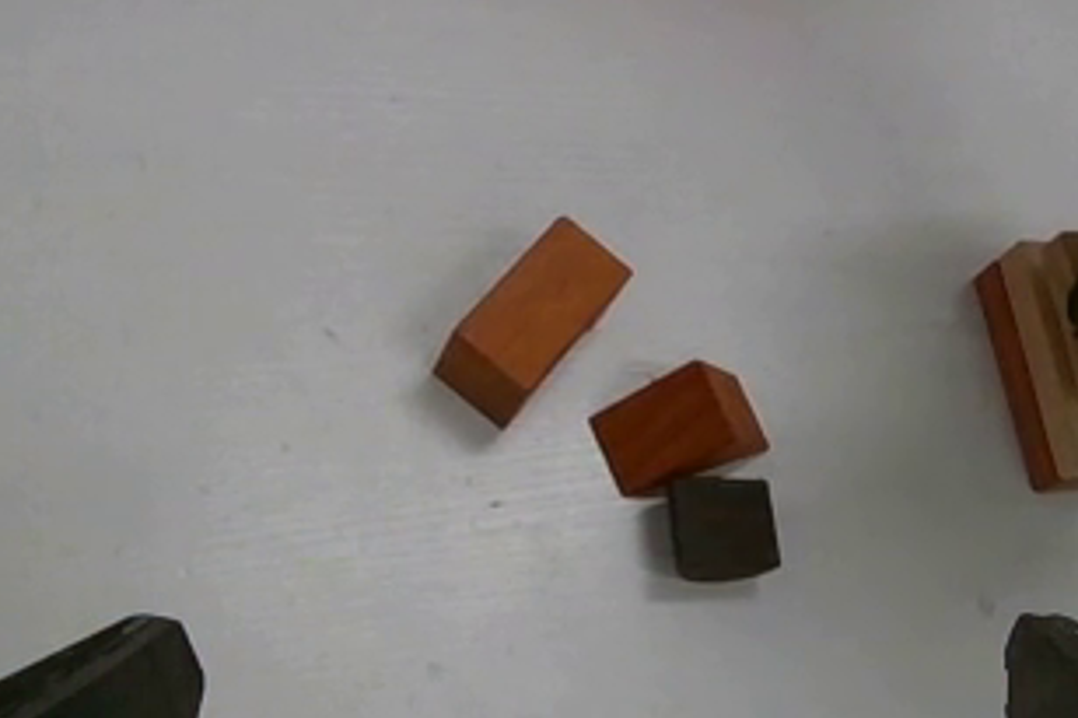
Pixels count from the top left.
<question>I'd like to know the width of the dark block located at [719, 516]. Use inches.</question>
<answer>Around 1.3 in across.</answer>
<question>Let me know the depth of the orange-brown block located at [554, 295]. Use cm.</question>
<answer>The camera is 42.2 cm from the orange-brown block located at [554, 295].</answer>
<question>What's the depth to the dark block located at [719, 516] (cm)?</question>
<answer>Somewhere near 43.1 cm.</answer>
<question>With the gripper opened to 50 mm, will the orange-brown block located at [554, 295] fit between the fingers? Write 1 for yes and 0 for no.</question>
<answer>1</answer>
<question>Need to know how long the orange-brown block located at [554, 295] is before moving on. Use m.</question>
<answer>Approximately 0.064 m.</answer>
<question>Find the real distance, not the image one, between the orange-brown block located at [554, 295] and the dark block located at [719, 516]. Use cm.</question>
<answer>That's roughly 8.5 cm.</answer>
